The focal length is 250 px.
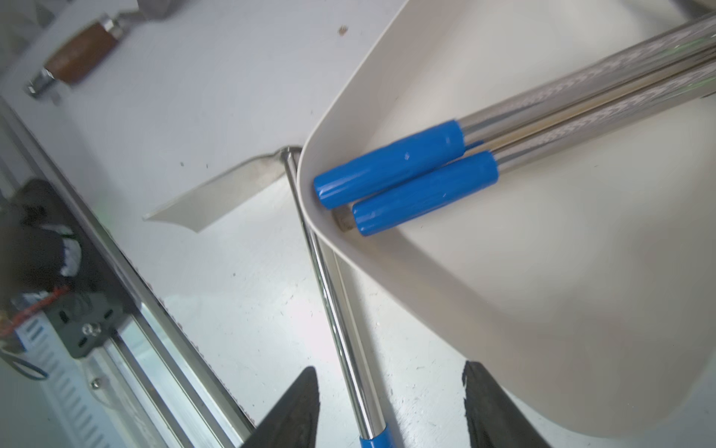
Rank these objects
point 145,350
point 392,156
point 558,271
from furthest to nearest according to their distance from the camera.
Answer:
point 145,350 > point 558,271 > point 392,156

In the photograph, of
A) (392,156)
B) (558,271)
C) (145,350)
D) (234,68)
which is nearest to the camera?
(392,156)

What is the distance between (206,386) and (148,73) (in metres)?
0.334

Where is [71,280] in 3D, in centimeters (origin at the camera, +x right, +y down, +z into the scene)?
(-29.6, 4.7, 25.0)

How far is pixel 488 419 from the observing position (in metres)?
0.070

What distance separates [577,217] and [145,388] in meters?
0.422

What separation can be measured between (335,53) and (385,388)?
0.312 meters

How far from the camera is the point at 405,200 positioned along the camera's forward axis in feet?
0.588

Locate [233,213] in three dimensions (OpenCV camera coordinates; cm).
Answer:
(-13.7, -1.6, 25.7)

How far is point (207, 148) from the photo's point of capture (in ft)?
0.891

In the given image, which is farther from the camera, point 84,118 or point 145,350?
point 84,118

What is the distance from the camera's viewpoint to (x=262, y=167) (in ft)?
0.801

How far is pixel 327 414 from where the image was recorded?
21.9 centimetres

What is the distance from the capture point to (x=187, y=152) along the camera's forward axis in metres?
0.274

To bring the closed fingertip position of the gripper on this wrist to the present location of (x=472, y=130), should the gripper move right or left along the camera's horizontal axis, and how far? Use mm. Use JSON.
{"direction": "right", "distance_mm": 70}

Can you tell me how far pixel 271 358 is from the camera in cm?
23.2

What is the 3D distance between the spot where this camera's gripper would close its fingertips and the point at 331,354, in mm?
146

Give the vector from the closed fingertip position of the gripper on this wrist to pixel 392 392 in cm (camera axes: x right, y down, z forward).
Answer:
(1.6, 8.0, 12.3)

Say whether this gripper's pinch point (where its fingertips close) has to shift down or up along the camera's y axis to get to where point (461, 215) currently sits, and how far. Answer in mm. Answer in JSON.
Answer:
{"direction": "up", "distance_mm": 63}

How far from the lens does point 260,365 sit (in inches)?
9.17

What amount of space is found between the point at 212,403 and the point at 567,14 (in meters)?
0.465

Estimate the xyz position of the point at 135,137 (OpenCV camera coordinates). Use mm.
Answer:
(-266, -98, 286)

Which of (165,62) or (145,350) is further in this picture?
(165,62)

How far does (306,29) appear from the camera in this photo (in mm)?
276

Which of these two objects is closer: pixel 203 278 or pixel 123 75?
pixel 203 278

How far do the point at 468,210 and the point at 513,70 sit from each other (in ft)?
0.417

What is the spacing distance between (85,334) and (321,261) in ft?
0.785
